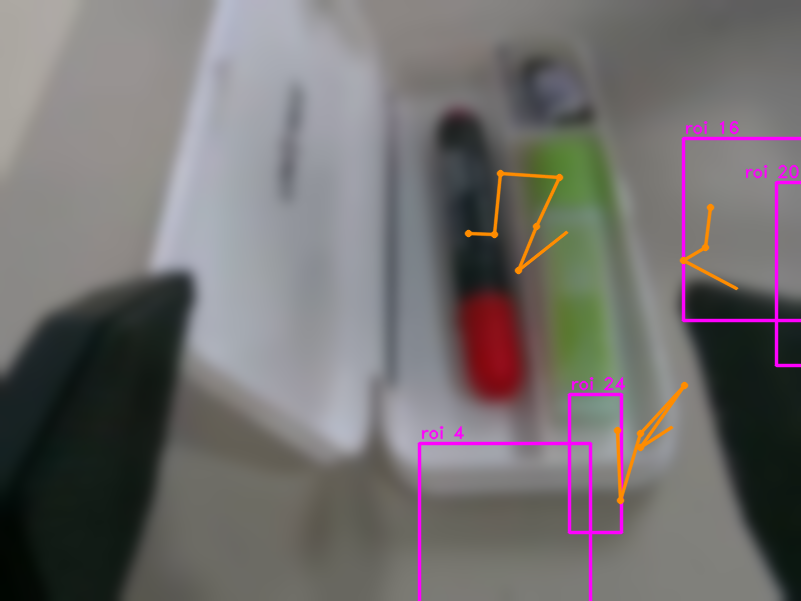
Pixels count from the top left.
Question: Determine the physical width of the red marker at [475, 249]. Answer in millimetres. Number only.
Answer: 16

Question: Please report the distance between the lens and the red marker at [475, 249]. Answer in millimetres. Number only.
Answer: 250

